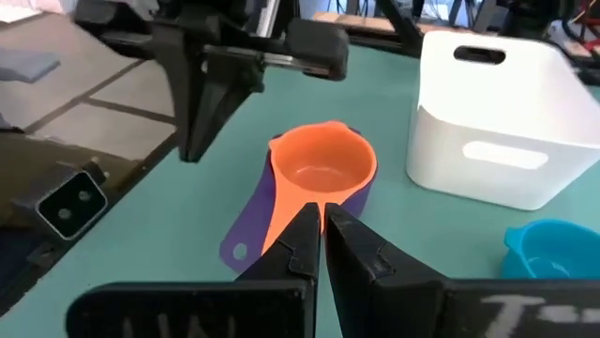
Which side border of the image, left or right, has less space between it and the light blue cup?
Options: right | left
right
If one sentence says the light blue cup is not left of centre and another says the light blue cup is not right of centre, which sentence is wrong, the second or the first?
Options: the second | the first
the second
